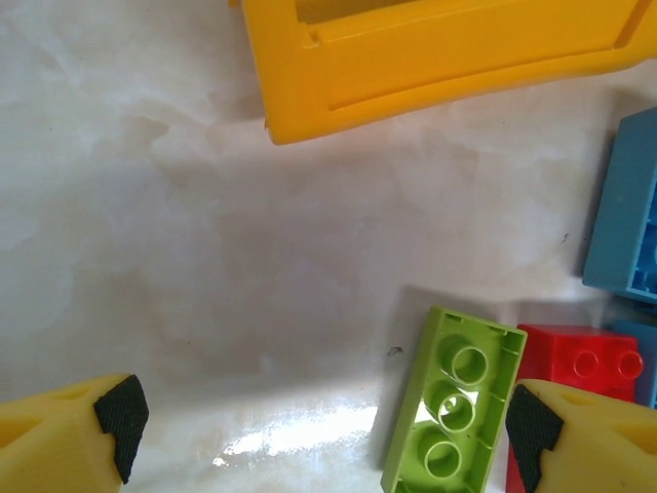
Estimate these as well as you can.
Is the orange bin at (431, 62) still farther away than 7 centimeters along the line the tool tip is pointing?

No.

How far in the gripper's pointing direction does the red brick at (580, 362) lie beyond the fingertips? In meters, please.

Approx. 0.032 meters.

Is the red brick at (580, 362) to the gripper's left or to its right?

That's right.

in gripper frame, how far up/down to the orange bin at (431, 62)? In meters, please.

Move the gripper 0.070 meters up.

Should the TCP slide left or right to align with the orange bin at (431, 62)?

I'd say right.

